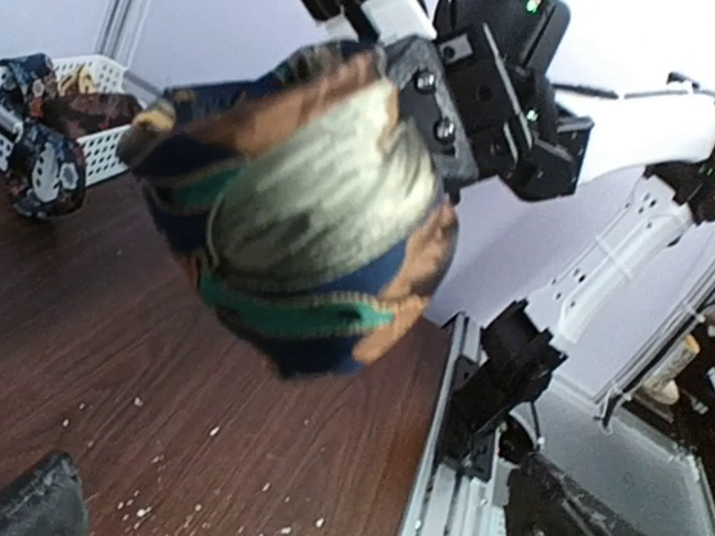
How far does the hand have to reach forward to get level with the patterned cloth seen at 297,200? Use a full sentence.
Ignoring sideways offset, the patterned cloth seen at 297,200 is ahead of the fingertips along the tool axis by 2.2 centimetres.

To aim straight at the patterned cloth seen at 297,200, how far up or down in the end effector's frame should the gripper travel? Use a full sentence.
In the gripper's frame, the patterned cloth seen at 297,200 sits relative to its pointing line, up or down, at 5.3 centimetres up.

